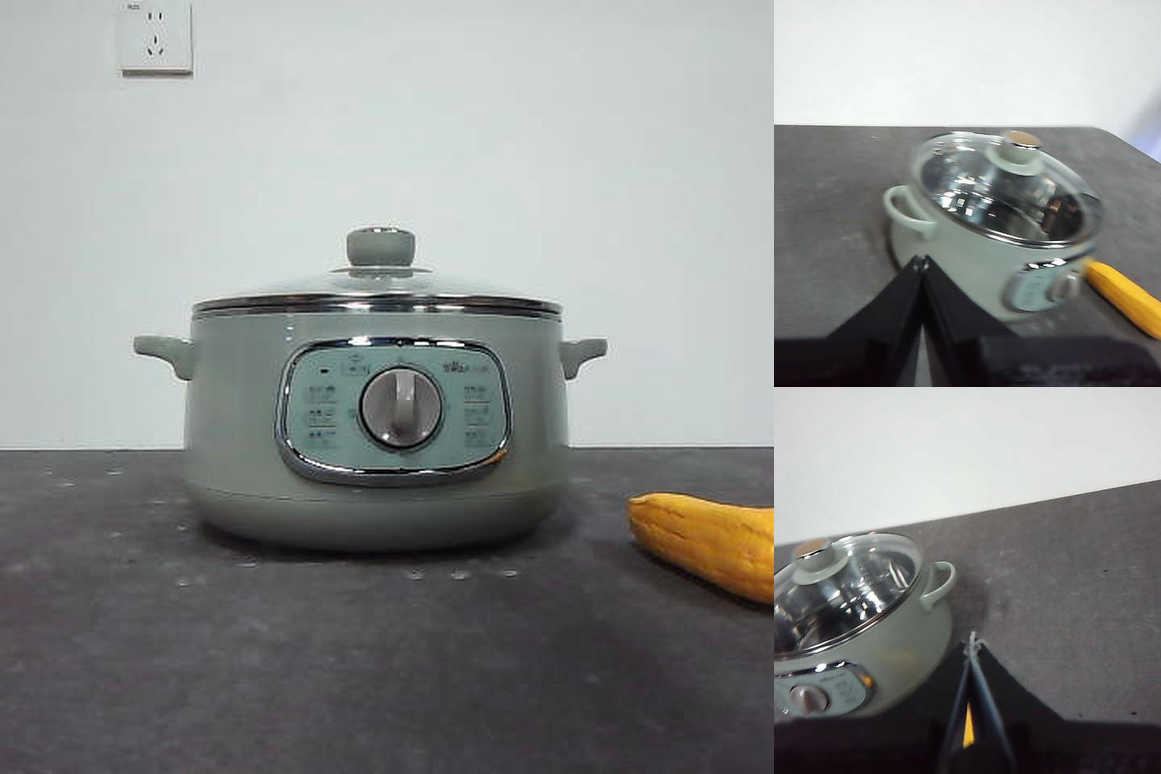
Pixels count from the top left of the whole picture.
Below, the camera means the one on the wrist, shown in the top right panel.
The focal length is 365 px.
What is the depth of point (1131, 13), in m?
0.947
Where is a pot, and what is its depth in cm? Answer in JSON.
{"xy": [996, 235], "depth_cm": 35.3}
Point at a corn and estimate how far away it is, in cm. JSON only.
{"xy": [1130, 298], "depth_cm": 48.0}
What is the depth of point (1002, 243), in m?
0.353
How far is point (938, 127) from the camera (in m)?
0.886
